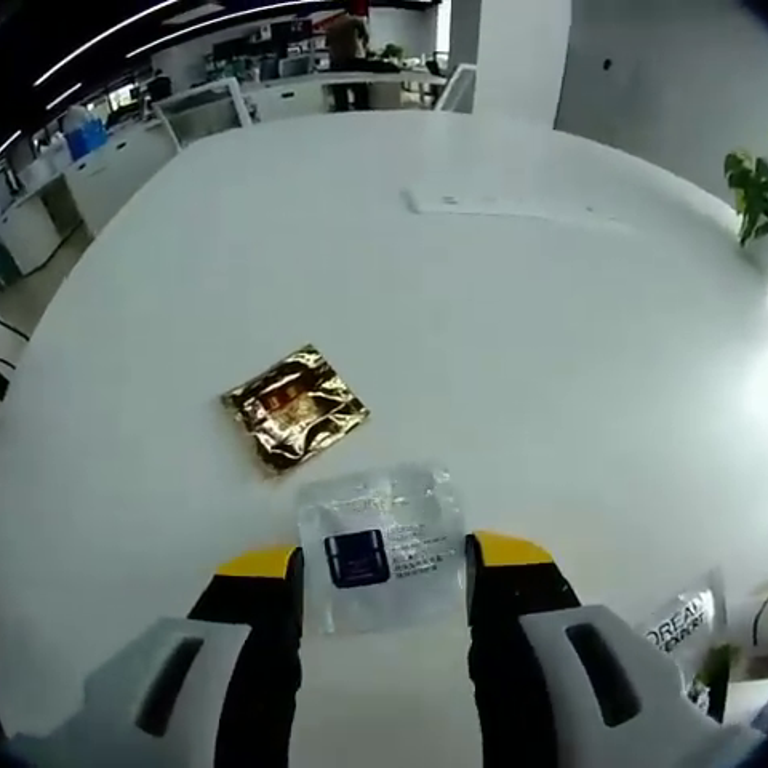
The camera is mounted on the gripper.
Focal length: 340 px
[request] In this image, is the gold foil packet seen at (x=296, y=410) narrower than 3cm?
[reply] no
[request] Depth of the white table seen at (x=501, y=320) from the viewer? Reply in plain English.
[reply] The distance between the lens and the white table seen at (x=501, y=320) is 21.7cm.
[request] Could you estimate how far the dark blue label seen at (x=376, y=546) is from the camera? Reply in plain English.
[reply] Looking through the camera, the dark blue label seen at (x=376, y=546) is about 11.1cm away.
